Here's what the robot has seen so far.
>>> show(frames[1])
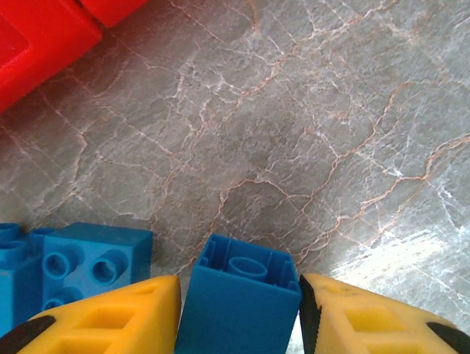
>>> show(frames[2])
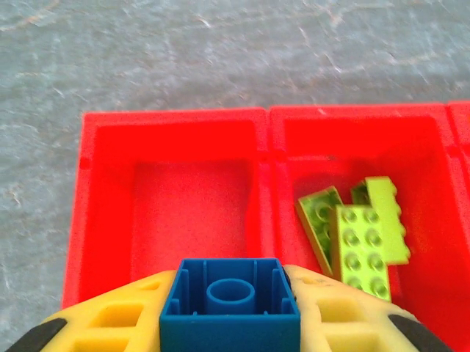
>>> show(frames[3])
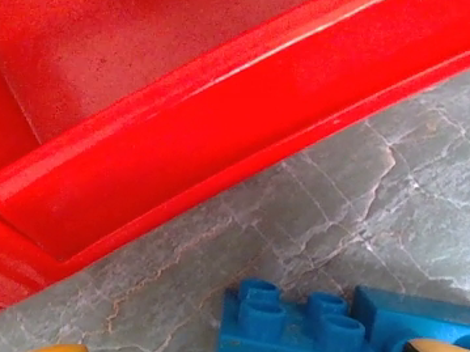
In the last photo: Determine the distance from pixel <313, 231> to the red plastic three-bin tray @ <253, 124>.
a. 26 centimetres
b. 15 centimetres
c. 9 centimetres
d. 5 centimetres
d
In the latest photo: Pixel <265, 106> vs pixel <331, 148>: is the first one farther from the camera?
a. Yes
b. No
b
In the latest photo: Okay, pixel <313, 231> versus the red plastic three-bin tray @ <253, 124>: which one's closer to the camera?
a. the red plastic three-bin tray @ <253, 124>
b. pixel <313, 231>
a
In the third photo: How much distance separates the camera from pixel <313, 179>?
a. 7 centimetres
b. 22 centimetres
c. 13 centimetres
c
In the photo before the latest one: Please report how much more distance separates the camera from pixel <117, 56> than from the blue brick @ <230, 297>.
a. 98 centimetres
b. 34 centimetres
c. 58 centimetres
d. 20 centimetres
d
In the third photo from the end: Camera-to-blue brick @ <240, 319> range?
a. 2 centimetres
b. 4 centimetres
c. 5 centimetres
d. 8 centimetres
d
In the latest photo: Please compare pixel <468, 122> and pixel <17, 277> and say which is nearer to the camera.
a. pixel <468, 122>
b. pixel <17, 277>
b
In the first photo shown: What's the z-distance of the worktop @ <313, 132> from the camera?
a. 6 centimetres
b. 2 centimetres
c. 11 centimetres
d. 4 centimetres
c
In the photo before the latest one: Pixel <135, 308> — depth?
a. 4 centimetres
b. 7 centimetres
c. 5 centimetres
b
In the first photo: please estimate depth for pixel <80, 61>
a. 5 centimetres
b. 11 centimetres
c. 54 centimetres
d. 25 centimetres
b
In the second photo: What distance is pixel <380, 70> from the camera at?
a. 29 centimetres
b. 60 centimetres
a
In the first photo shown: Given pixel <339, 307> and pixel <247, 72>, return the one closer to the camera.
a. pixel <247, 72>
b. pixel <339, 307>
b
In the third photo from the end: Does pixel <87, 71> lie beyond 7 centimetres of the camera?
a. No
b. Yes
b
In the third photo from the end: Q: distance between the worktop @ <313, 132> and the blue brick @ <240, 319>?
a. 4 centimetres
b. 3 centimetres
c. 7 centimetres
c
